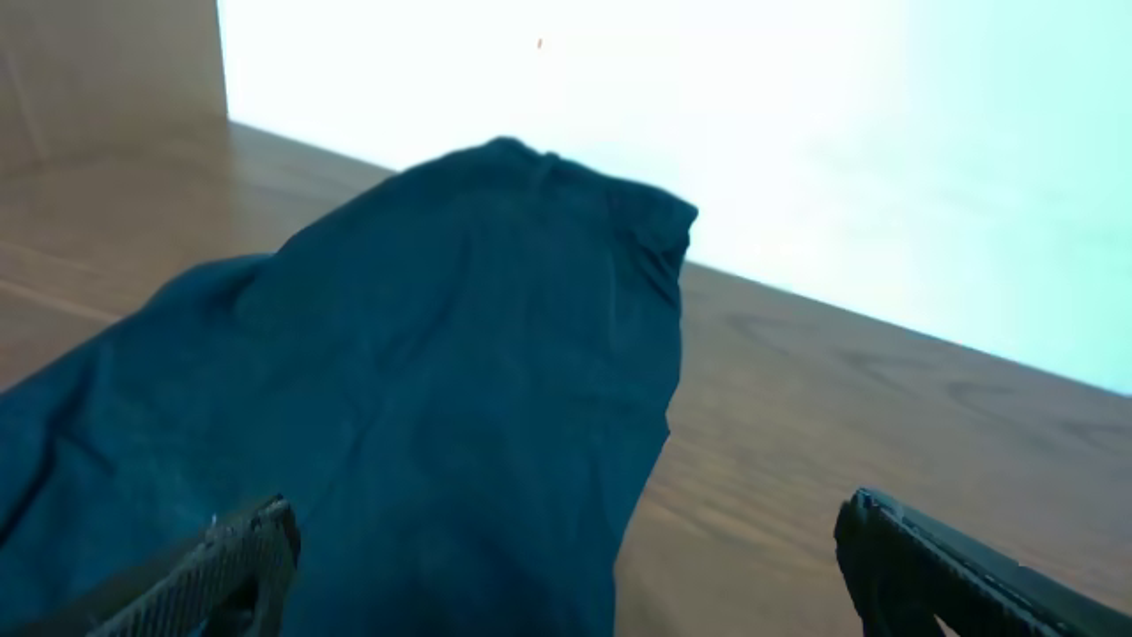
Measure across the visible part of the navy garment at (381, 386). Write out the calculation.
Physical span ≈ 31.3 cm
Opposite edges: (20, 384), (673, 389)
Span in the image = √((673 - 20)² + (389 - 384)²) = 653 px
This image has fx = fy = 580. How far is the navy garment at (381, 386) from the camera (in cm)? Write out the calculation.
Depth = focal length × physical span / span in the image = 580 × 31.3 / 653 = 27.8 cm
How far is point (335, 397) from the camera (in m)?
0.27
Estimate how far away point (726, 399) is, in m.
0.43
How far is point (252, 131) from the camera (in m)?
0.64
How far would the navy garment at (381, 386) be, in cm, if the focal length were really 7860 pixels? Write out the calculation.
Depth = focal length × physical span / span in the image = 7860 × 31.3 / 653 = 376.8 cm
